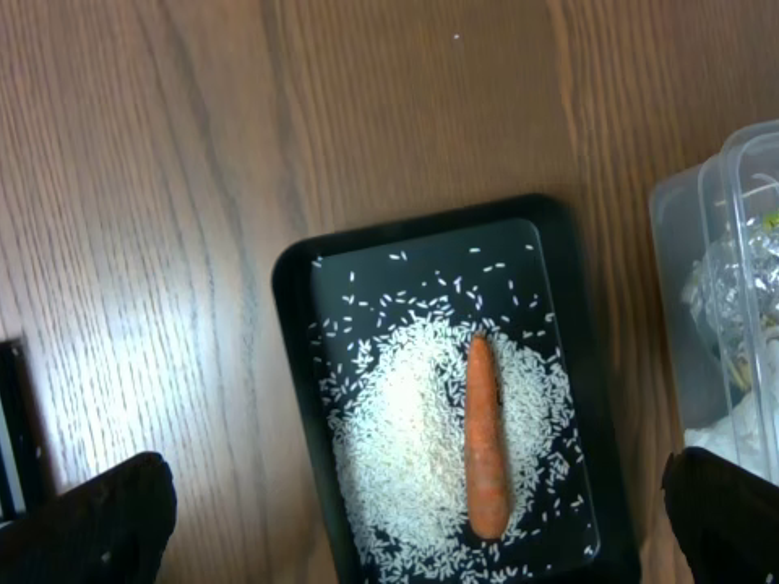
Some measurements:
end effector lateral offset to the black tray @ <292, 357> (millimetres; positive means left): +80
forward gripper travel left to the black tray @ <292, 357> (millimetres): 218
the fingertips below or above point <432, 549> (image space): above
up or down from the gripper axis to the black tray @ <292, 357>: down
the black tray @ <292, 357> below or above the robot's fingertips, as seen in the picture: above
